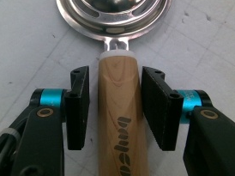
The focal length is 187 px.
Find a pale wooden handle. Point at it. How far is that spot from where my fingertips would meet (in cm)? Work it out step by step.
Where the fingertips would meet: at (113, 85), depth ≈ 11.4 cm
Pale wooden handle: at (121, 112), depth ≈ 7.9 cm
Ahead = object depth − fingertip depth = 7.9 − 11.4 = -3.5 cm
Right of the fingertips ≈ 0.0 cm
Down from the fingertips ≈ 0.9 cm
Total distance = √(ahead² + right² + down²) = √((-3.5)² + 0.0² + 0.9²) = 3.6 cm
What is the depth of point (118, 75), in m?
0.084
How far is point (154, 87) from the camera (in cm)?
7.7
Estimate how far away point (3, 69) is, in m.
0.114
